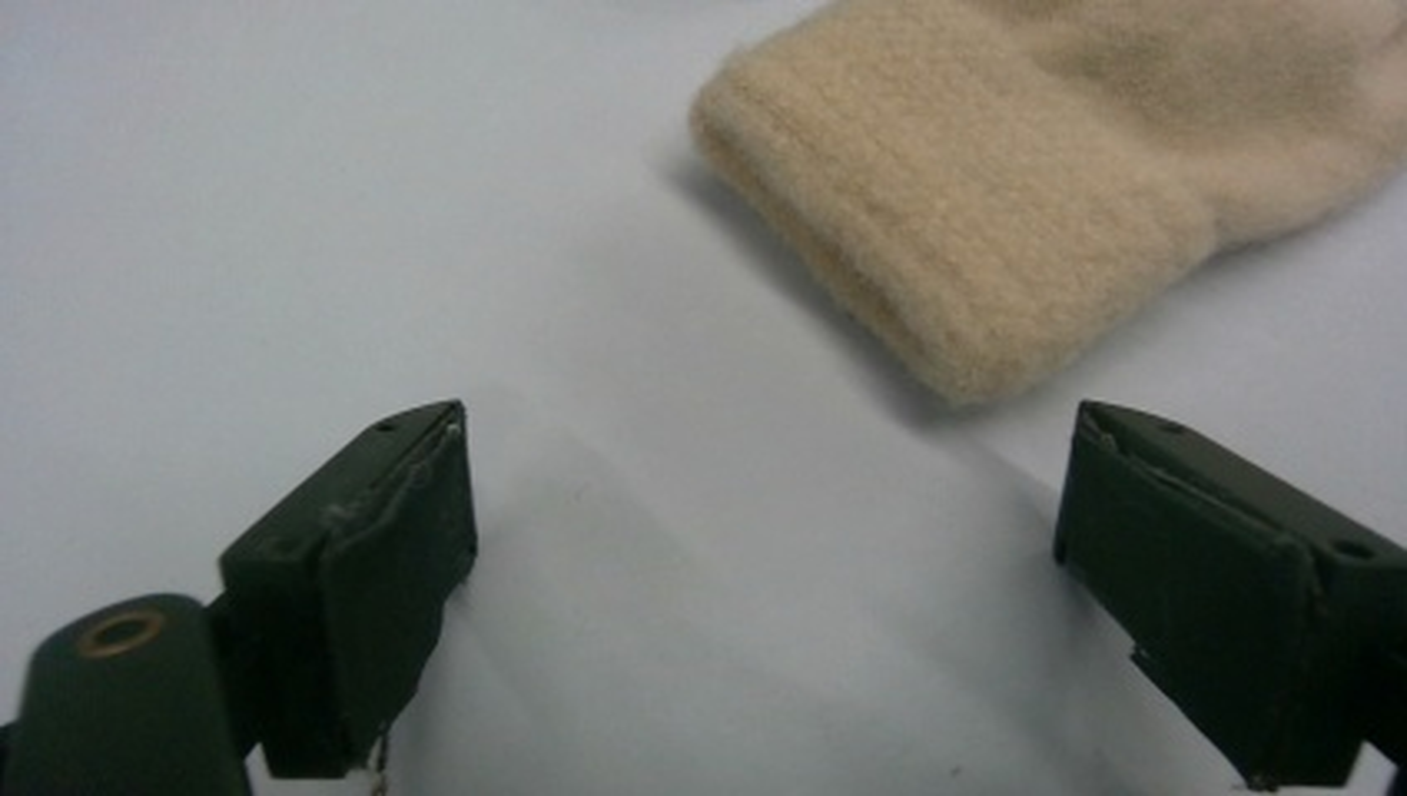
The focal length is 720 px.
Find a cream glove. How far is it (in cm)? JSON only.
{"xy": [1063, 184], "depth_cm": 10.9}
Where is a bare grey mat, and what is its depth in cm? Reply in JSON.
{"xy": [333, 200], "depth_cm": 13.3}
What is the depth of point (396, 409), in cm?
11.3
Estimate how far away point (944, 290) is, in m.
0.100
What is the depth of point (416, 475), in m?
0.075
